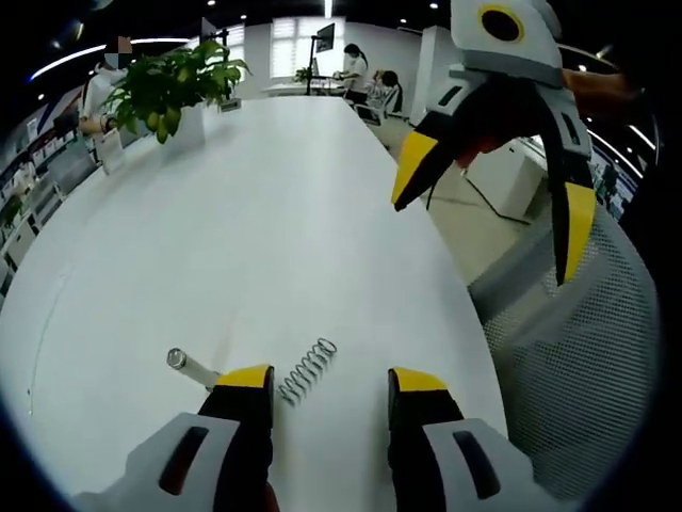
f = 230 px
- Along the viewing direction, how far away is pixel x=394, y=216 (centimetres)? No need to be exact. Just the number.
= 28
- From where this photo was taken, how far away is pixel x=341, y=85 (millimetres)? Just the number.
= 2320
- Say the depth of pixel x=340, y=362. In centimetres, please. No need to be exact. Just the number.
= 15
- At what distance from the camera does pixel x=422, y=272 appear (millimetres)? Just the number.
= 215
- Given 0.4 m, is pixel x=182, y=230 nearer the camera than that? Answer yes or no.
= Yes
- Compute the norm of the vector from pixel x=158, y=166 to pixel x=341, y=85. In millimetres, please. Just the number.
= 2948
